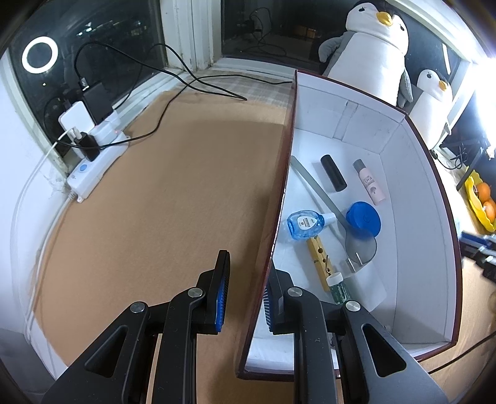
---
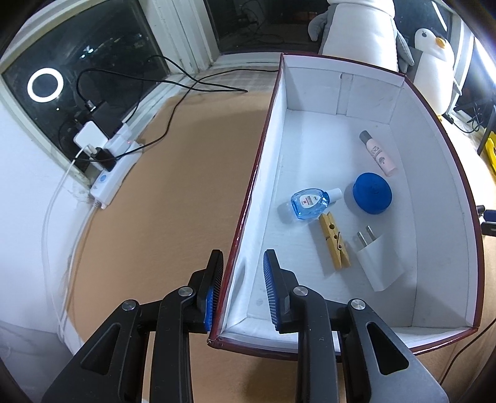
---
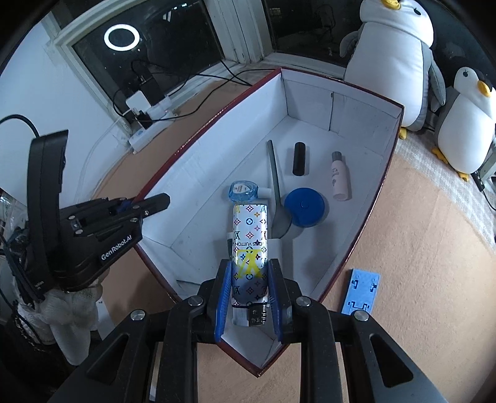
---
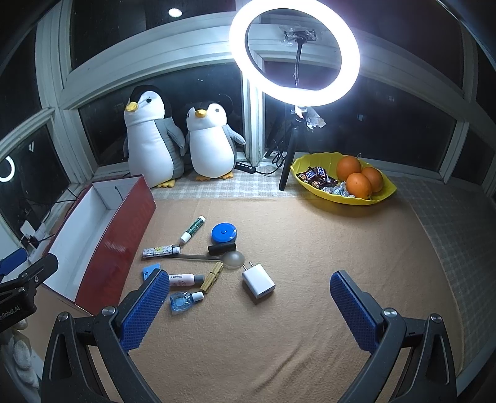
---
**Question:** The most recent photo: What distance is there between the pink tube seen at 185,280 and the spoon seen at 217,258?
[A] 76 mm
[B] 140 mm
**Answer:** A

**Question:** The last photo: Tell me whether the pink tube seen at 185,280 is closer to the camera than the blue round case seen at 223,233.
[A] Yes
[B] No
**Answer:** A

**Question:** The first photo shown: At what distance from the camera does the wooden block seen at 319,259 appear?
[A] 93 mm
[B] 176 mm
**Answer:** B

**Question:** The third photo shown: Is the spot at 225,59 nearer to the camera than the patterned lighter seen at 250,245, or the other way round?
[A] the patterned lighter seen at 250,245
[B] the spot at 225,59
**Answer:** A

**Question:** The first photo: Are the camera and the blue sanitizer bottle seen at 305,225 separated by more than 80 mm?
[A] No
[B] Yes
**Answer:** B

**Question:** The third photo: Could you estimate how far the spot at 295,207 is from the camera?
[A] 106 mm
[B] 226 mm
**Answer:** B

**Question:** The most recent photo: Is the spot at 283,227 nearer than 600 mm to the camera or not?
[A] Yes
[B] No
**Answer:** A

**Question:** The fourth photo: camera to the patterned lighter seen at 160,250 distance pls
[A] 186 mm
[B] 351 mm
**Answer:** B

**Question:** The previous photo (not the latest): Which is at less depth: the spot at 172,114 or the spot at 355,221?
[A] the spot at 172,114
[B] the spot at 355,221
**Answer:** B

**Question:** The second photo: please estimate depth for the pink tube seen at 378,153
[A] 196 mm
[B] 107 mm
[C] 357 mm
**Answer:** A

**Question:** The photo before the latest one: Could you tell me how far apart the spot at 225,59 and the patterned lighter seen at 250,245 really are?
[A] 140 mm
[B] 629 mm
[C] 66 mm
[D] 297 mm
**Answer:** B

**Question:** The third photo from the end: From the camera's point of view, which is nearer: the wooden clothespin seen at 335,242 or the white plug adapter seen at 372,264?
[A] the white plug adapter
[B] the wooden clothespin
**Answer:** A

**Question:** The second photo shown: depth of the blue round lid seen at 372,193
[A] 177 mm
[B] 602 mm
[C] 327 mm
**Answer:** A

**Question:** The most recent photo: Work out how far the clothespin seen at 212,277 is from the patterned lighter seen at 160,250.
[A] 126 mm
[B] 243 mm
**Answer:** A

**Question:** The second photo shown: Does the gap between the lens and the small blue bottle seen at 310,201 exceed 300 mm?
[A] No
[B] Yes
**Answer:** A

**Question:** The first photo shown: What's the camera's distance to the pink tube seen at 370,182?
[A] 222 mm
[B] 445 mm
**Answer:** A

